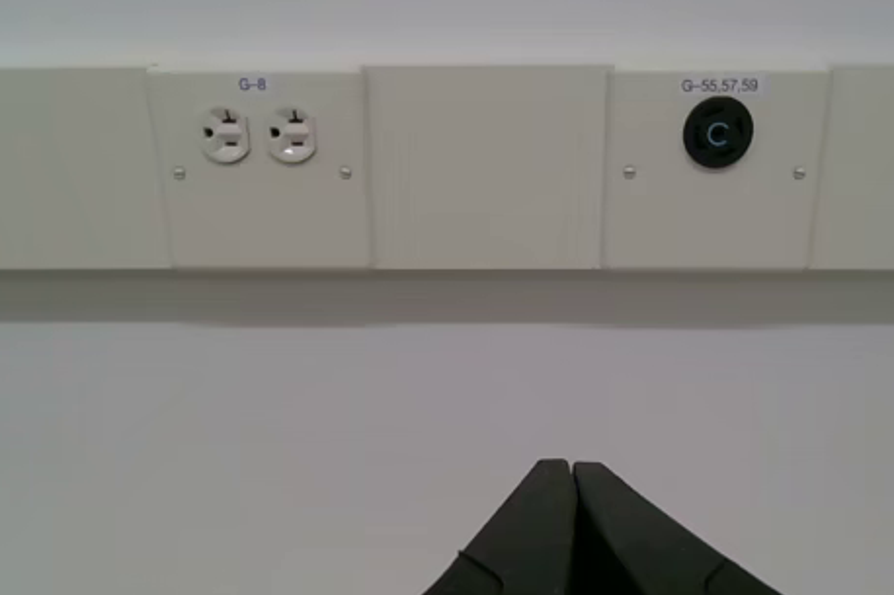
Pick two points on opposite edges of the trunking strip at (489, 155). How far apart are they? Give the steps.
Real size ~ 11.1 cm
Opposite edges: (489, 67), (489, 268)
Size in pixels = 268 - 67 = 201 px
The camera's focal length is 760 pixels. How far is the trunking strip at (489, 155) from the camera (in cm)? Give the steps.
Distance from the camera = focal length * real size / size in pixels = 760 * 11.1 / 201 = 42.0 cm
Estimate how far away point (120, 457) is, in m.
0.54
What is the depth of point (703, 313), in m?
0.51
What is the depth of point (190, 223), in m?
0.43
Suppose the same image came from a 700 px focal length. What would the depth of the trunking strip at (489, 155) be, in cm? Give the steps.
Distance from the camera = focal length * real size / size in pixels = 700 * 11.1 / 201 = 38.7 cm
